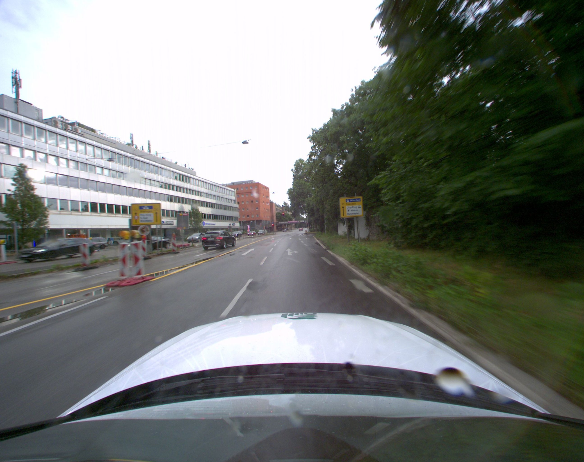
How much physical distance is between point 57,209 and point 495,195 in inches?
1792

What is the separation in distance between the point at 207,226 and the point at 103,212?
2572cm

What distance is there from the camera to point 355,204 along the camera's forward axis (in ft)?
53.1

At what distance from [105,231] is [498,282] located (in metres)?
52.5

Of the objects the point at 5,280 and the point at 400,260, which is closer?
the point at 400,260

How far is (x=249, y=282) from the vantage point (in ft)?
21.3

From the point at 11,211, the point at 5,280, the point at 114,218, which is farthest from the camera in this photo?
the point at 114,218

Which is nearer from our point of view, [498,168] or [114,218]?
[498,168]

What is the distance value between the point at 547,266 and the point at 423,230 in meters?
5.93

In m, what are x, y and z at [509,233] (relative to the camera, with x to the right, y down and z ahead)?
(5.66, 0.09, 5.80)

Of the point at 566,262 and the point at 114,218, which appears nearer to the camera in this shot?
the point at 566,262

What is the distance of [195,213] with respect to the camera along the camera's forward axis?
175 feet

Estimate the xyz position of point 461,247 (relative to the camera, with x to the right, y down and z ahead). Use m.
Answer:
(6.43, 0.70, 8.50)

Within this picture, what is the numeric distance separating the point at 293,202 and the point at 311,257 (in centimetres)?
6725

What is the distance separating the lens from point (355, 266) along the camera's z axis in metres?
8.71

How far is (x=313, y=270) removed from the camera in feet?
27.6

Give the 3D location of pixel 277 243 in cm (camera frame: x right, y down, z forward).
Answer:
(-218, 152, 2488)

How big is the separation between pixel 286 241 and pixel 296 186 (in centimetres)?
4905

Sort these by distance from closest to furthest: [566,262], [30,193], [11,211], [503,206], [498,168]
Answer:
[498,168] < [566,262] < [503,206] < [11,211] < [30,193]

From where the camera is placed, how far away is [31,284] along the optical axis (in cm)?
714

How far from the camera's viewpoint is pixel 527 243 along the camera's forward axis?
5.35 meters

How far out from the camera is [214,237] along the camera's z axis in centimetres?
1815

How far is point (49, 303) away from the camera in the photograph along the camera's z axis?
194 inches
